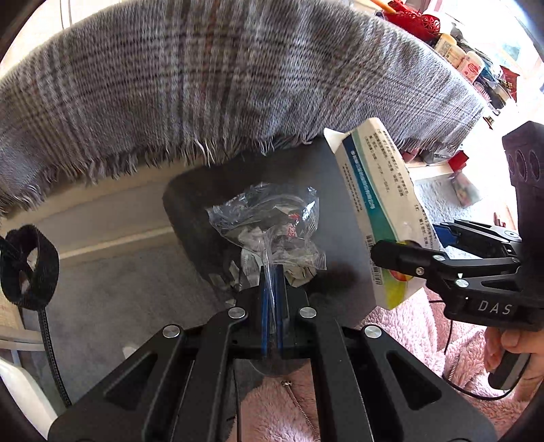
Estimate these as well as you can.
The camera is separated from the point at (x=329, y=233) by 18.0 centimeters.
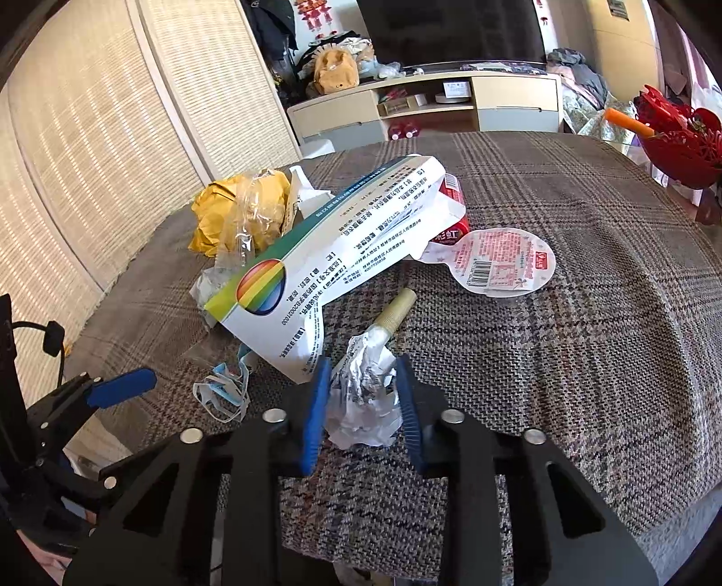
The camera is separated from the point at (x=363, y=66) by 119.8 centimeters.
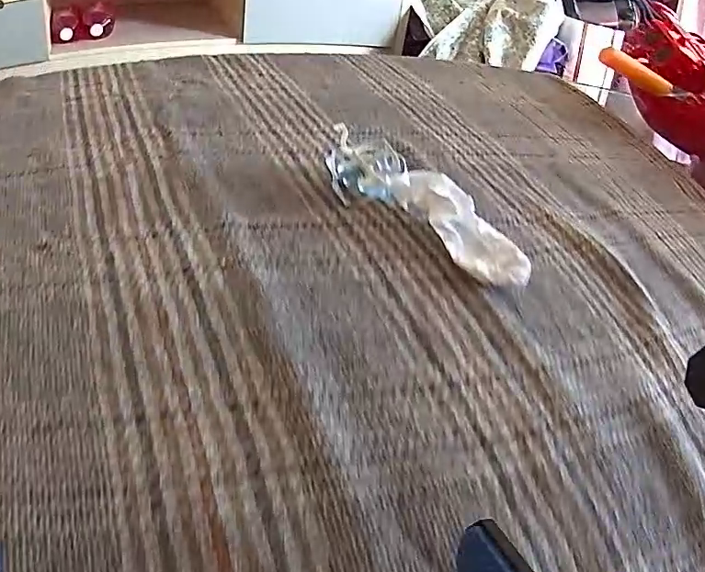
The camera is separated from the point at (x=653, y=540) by 18.8 centimeters.
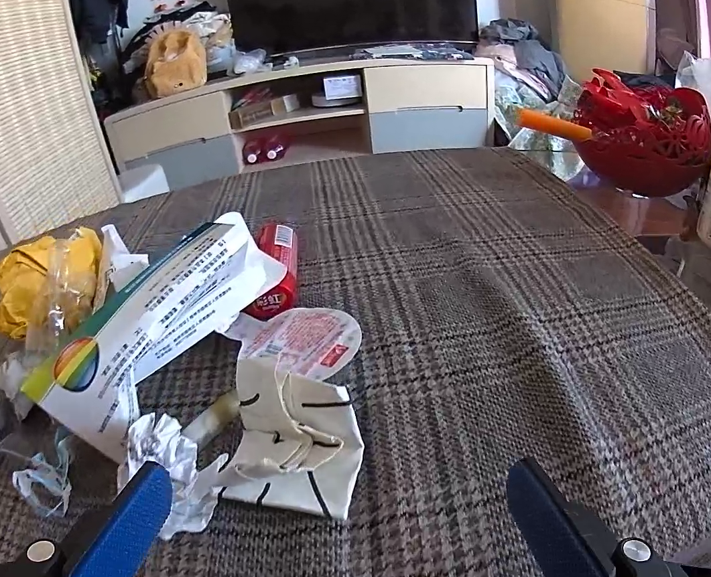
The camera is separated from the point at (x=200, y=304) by 19.8 centimeters.
